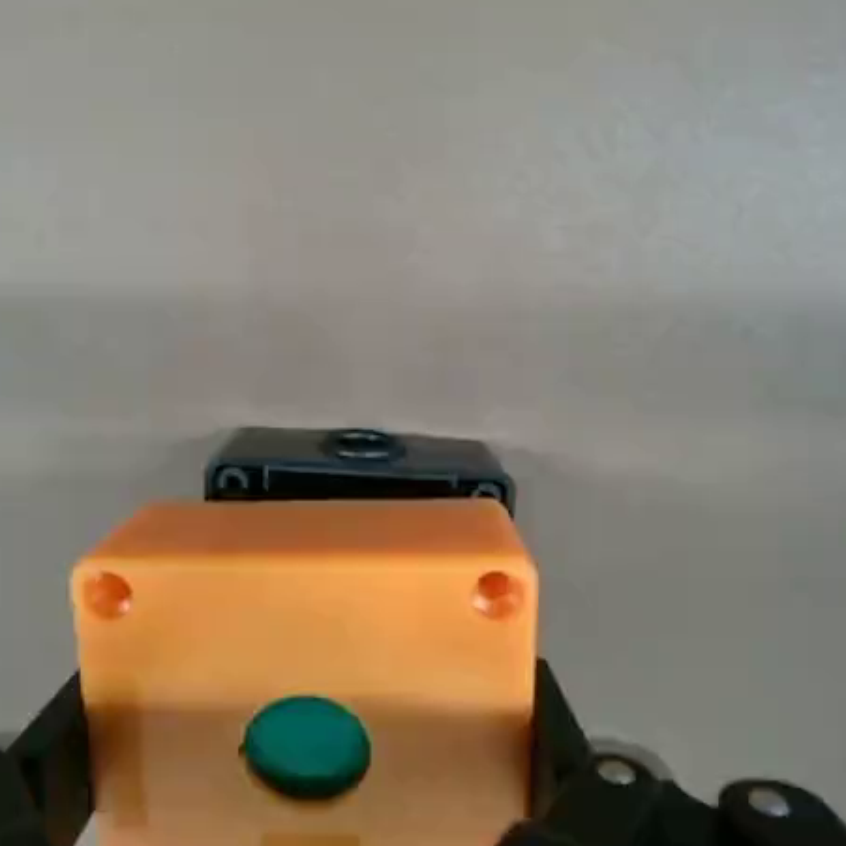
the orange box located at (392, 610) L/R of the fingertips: Right.
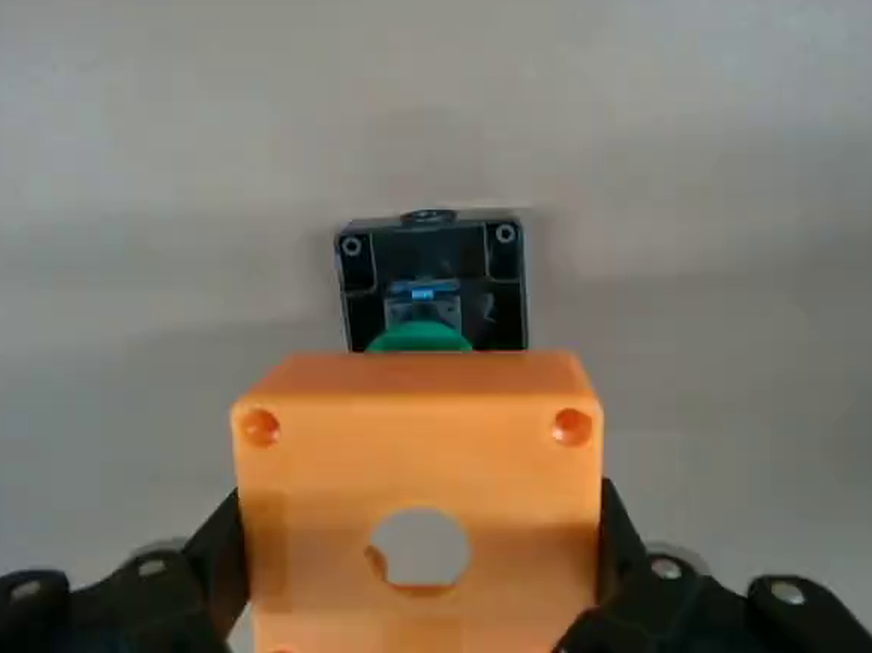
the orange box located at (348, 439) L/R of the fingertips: Left.
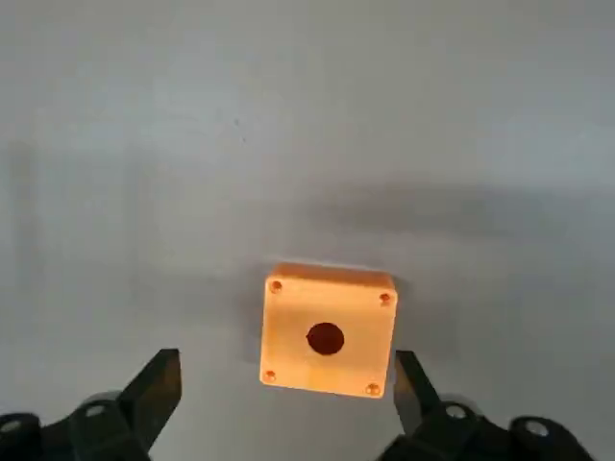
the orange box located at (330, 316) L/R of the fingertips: Right.
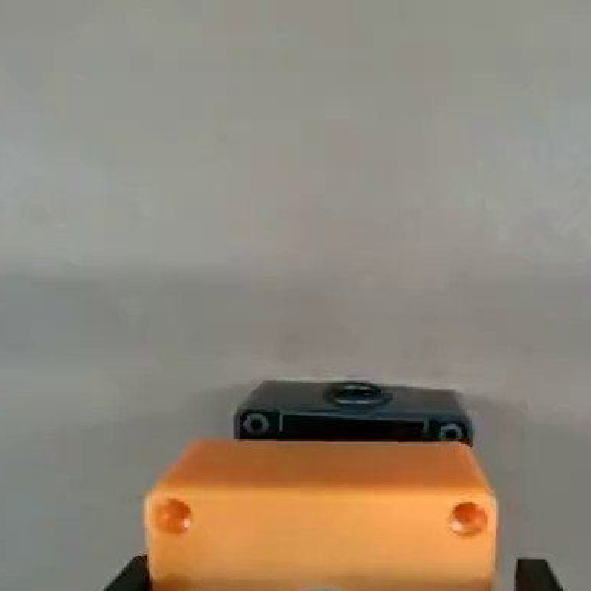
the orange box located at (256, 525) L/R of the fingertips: Left.
